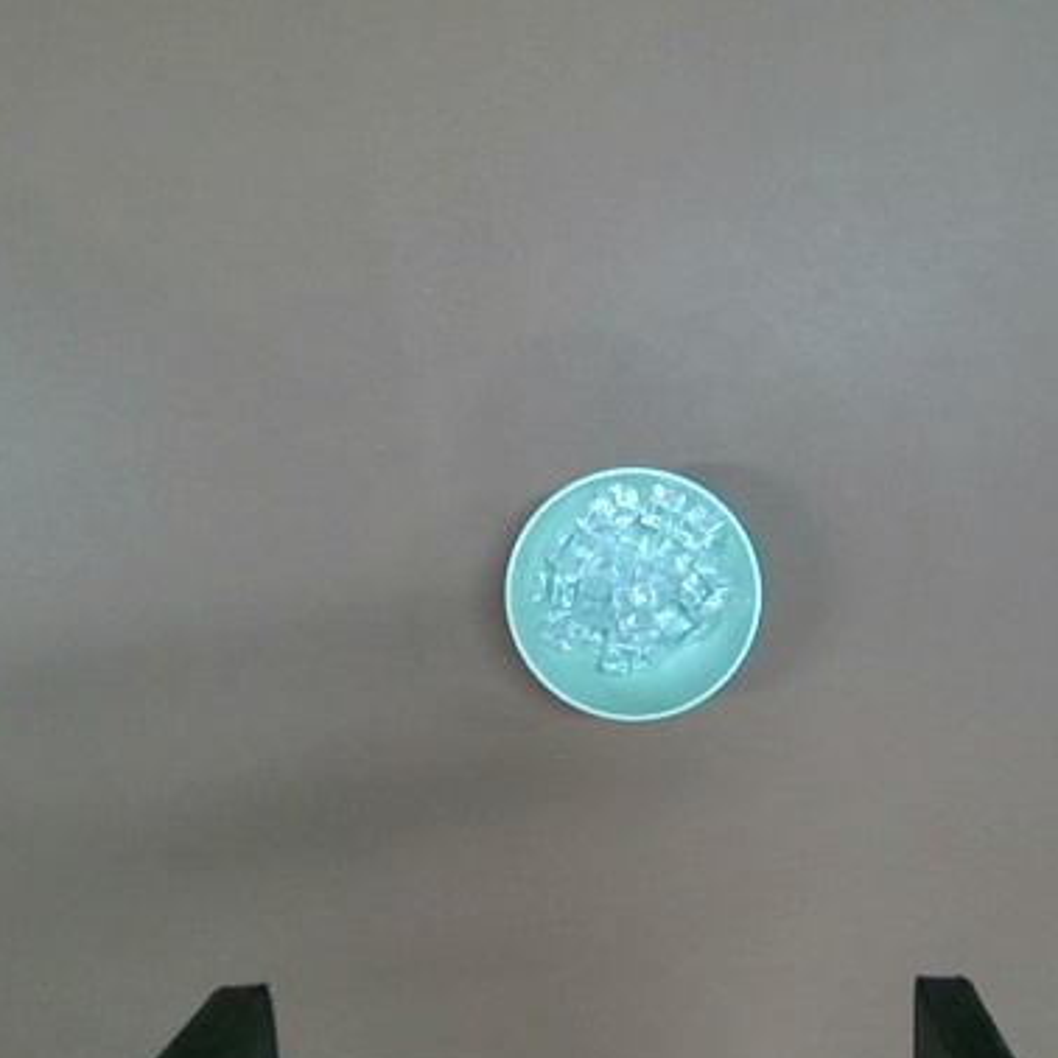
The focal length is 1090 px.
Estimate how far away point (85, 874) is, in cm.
64.5
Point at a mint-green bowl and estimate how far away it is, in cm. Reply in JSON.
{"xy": [656, 692], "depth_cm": 59.7}
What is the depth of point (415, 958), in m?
0.655
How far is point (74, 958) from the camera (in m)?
0.654
